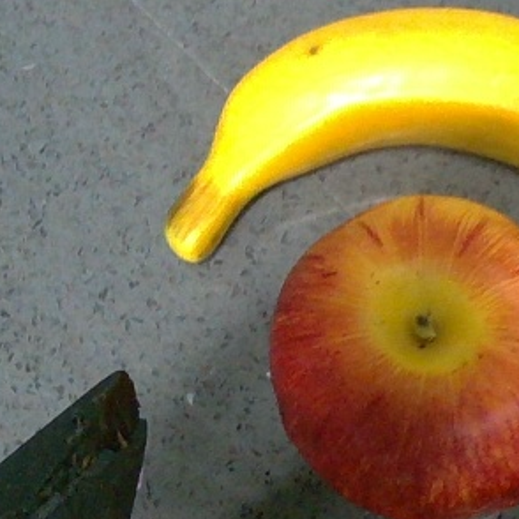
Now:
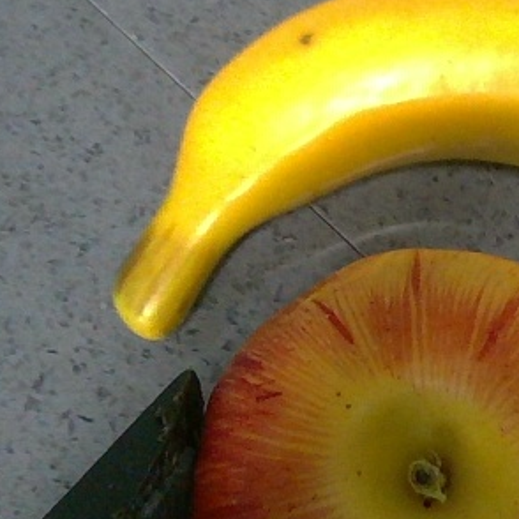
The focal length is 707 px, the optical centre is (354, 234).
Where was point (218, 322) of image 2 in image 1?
[238, 255]
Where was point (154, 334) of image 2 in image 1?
[194, 257]
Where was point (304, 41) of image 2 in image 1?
[312, 52]
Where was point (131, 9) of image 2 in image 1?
[179, 23]
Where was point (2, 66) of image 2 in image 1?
[78, 62]
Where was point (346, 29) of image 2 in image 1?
[343, 44]
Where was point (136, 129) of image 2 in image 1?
[181, 114]
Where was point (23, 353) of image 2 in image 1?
[92, 273]
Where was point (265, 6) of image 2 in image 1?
[284, 25]
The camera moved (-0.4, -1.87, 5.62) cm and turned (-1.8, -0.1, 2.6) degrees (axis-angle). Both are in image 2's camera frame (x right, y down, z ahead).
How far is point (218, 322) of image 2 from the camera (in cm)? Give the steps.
Match in image 1: (238, 255)
Lens distortion: small
Corrected for the turn = (238, 255) rotated by (1.8, 0.1, -2.6) degrees = (240, 238)
Disparity in y = 238 − 322 = -84 px
Pixels from centre = 238 − 234 = 4 px
Depth = (focal length × move down − pixels from centre × move ahead) ÷ disparity = (707 × (-1.87) − 4 × 5.62) ÷ (-84) = (-1322.09 − 22.48) ÷ (-84) = -1344.57 ÷ (-84) = 16.0 cm
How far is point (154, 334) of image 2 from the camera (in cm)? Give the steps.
Match in image 1: (194, 257)
Lens distortion: small
Corrected for the turn = (194, 257) rotated by (1.8, 0.1, -2.6) degrees = (196, 242)
Disparity in y = 242 − 334 = -92 px
Pixels from centre = 242 − 234 = 8 px
Depth = (focal length × move down − pixels from centre × move ahead) ÷ disparity = (707 × (-1.87) − 8 × 5.62) ÷ (-92) = (-1322.09 − 44.96) ÷ (-92) = -1367.05 ÷ (-92) = 14.9 cm
